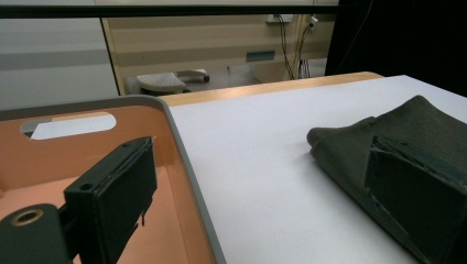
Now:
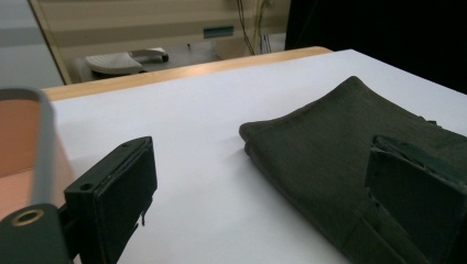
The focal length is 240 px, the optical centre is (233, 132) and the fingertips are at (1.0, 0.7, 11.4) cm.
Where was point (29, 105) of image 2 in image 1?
[149, 111]
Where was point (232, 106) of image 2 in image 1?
[293, 120]
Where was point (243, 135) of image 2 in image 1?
[312, 138]
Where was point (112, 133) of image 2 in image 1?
[193, 140]
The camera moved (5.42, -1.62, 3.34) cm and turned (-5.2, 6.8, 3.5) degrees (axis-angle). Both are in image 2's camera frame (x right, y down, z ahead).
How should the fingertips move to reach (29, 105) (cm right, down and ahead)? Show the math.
In image 1: (149, 111)
Lens distortion: small
Corrected for the turn = (149, 111) rotated by (5.2, -6.8, -3.5) degrees = (112, 94)
Shift in x = 112 - 29 = 83 px
Pixels from centre = 112 - 233 = -121 px
Depth = (focal length × move right - pixels from centre × move ahead) / shift = (240 × 5.42 - (-121) × 3.34) / 83 = (1300.8 - (-404.14)) / 83 = 1704.94 / 83 = 20.5 cm
Right of the camera ≈ -17.7 cm
Down from the camera ≈ -2.3 cm
From the fingertips = (right, down, depth) - fingertips = (-17.7, -2.3, 20.5) - (1.0, 0.7, 11.4) = (-18.7, -3.0, 9.1) cm
Between the fingers? no
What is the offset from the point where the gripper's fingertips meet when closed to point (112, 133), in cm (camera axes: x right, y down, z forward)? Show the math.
In image 1: (193, 140)
Lens distortion: small
Corrected for the turn = (193, 140) rotated by (5.2, -6.8, -3.5) degrees = (163, 121)
Shift in x = 163 - 112 = 51 px
Pixels from centre = 163 - 233 = -70 px
Depth = (focal length × move right - pixels from centre × move ahead) / shift = (240 × 5.42 - (-70) × 3.34) / 51 = (1300.8 - (-233.8)) / 51 = 1534.6 / 51 = 30.1 cm
Right of the camera = (x - centre x) × depth / focal length = (112 - 233) × 30.1 / 240 = -15.2 cm
Down from the camera = (y - centre y) × depth / focal length = (133 - 132) × 30.1 / 240 = 0.1 cm
From the fingertips = (right, down, depth) - fingertips = (-15.2, 0.1, 30.1) - (1.0, 0.7, 11.4) = (-16.2, -0.6, 18.7) cm
Between the fingers? no
